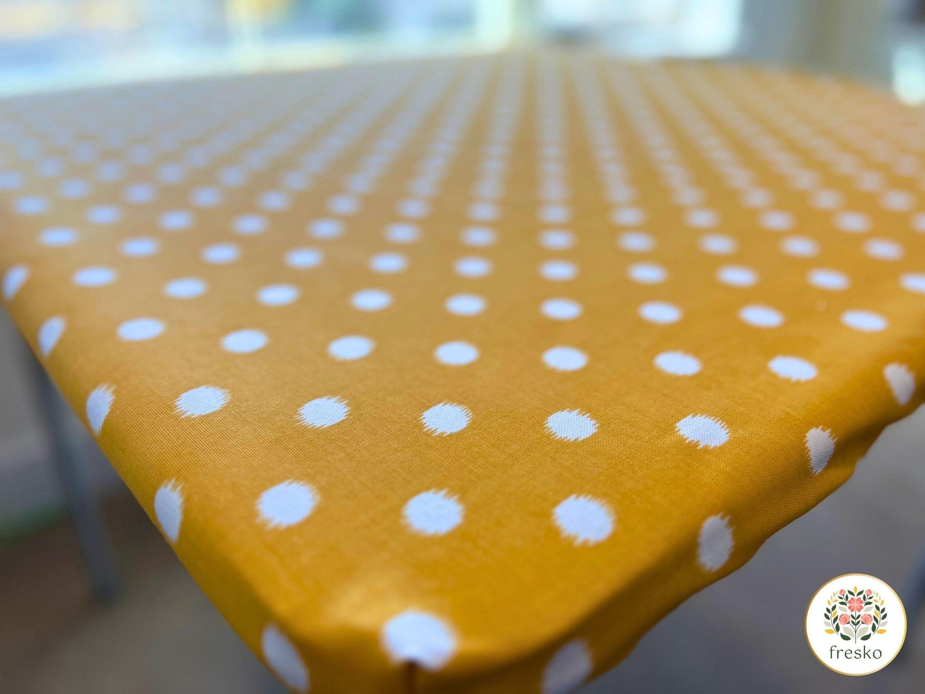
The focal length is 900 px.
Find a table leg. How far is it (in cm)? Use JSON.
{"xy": [75, 486], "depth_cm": 130.8}
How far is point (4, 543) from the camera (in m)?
1.533
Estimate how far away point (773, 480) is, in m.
0.531
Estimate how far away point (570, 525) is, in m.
0.481
